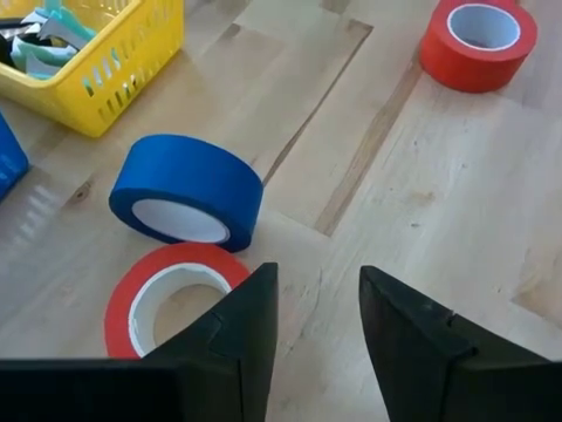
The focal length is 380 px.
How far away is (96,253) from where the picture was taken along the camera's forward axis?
7.39 inches

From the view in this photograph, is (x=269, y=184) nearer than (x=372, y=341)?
No

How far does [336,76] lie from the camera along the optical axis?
9.41 inches

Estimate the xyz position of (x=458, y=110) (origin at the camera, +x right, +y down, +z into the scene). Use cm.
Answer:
(10.6, -6.0, 22.5)

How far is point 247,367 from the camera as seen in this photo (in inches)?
2.57

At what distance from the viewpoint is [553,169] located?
0.21 m

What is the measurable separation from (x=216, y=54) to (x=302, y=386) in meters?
0.20

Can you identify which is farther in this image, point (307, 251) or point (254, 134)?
point (254, 134)

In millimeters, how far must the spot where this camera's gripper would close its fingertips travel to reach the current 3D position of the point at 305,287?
71

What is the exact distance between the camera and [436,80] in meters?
0.23

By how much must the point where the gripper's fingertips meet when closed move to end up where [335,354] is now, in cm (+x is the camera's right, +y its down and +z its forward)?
(1.3, 4.3, 5.5)

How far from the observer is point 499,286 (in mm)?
177

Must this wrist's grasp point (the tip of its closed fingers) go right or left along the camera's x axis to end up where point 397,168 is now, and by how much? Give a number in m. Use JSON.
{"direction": "right", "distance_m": 0.053}

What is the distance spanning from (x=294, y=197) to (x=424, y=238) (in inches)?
2.72

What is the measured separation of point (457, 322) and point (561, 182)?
0.18 metres

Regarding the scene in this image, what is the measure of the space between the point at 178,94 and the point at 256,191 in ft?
0.37

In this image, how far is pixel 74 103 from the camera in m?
0.18

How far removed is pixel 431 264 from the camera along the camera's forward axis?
18.3cm

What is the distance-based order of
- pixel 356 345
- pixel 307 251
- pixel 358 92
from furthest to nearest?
pixel 358 92, pixel 307 251, pixel 356 345

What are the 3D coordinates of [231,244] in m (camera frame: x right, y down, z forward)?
(-0.022, 0.015, 0.170)

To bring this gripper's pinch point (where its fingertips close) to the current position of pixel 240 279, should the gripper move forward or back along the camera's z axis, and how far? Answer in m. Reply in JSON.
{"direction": "forward", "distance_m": 0.049}

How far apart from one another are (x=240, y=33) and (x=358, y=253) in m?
0.17

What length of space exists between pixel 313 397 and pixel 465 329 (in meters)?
0.11

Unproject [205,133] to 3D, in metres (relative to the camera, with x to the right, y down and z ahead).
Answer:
(-0.044, -0.045, 0.220)

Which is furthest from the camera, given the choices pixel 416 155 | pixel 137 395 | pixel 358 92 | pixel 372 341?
pixel 358 92

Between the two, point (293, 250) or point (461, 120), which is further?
point (461, 120)

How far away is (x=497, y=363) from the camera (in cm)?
5.6
